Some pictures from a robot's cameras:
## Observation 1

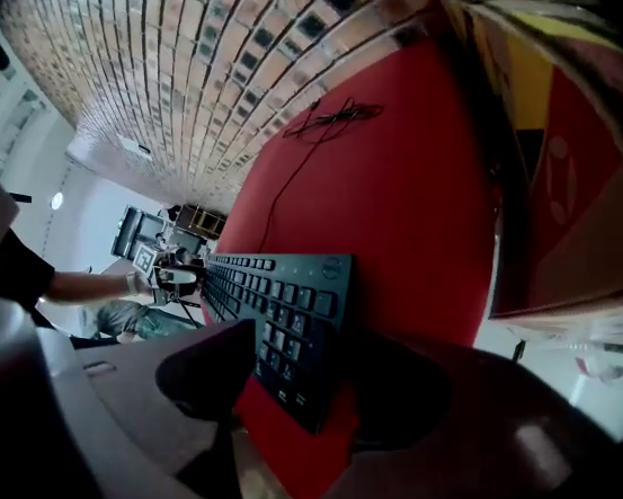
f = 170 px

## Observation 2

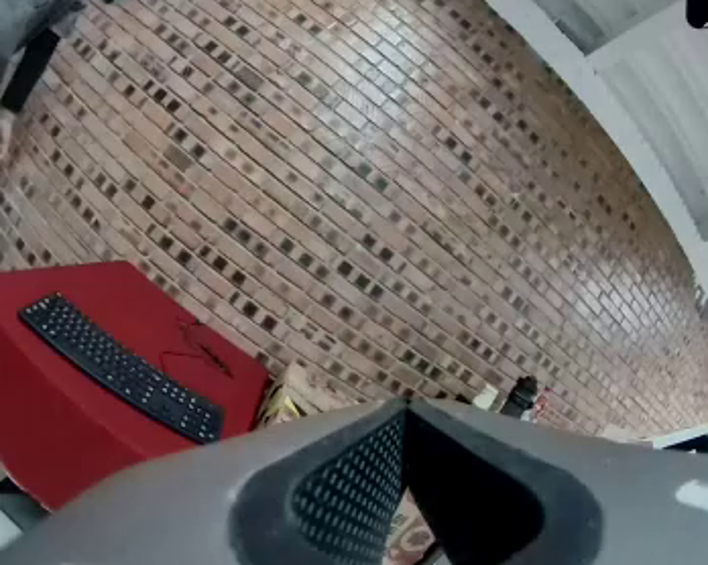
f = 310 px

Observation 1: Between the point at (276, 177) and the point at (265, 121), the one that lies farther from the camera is the point at (265, 121).
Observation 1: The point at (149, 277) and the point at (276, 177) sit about forty-two centimetres from each other.
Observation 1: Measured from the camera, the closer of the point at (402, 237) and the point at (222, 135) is the point at (402, 237).
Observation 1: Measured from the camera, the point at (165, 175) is one hundred thirty-six centimetres away.
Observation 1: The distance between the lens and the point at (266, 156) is forty-eight centimetres.
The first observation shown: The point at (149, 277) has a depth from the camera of thirty-three centimetres.
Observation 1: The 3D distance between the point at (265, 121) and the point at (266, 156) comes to fourteen centimetres.
